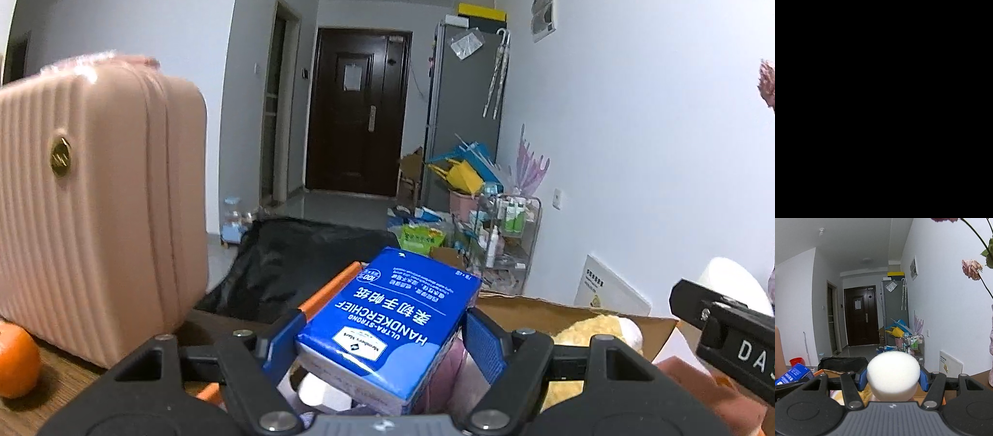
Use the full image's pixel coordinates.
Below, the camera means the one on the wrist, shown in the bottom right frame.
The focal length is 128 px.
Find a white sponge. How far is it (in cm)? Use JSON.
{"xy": [893, 377], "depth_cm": 10.2}
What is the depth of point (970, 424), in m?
0.04
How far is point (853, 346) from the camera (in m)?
4.56
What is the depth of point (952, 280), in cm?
87.9
